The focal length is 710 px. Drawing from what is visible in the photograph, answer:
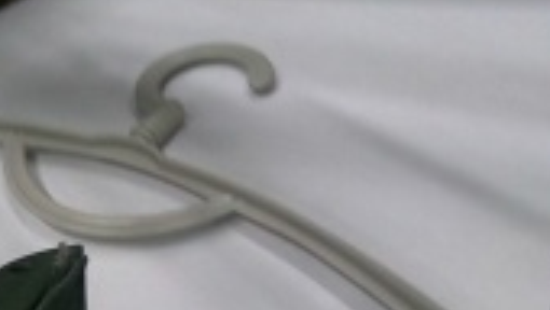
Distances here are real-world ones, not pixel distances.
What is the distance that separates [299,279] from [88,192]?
0.103 m

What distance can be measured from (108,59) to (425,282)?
21.5 cm

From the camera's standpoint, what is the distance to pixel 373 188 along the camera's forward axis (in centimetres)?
27.5

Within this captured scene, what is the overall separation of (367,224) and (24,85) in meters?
0.203

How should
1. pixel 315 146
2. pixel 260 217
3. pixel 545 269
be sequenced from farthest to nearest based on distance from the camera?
pixel 315 146 > pixel 260 217 > pixel 545 269

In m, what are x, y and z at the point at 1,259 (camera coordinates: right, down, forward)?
(-0.107, 0.041, 0.268)

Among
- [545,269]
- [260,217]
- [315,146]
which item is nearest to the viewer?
[545,269]

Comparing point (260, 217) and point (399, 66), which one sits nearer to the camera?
point (260, 217)

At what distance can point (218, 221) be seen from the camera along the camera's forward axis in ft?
0.883

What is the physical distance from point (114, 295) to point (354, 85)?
148mm

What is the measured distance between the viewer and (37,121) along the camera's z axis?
0.337 m

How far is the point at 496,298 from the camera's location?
228mm

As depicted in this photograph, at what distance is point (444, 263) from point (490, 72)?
116mm

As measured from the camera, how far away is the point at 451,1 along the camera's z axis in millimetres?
375

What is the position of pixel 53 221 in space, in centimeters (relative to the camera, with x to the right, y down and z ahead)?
(-8.9, 2.7, 27.8)

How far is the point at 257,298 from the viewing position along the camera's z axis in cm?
23.8

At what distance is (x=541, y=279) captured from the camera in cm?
23.2

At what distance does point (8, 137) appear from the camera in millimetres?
323

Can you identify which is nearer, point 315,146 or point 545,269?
point 545,269

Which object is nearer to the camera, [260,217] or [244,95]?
[260,217]

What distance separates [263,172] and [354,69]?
8.0 cm

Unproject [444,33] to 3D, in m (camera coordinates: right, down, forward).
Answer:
(0.082, -0.058, 0.353)

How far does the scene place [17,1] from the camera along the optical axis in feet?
1.437
